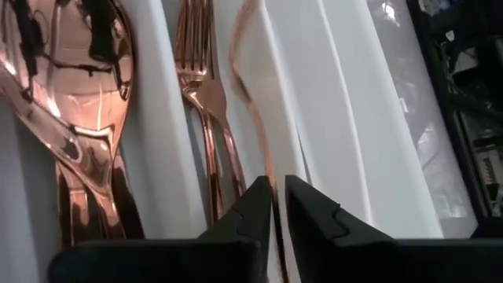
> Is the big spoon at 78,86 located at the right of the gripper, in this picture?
no
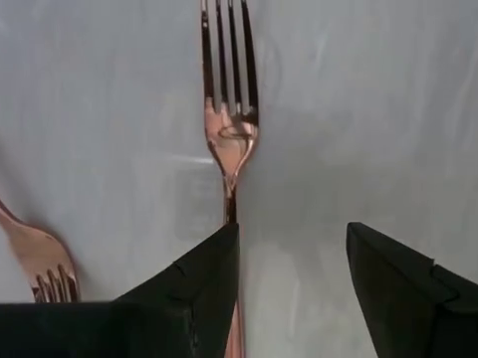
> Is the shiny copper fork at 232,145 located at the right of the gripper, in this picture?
no
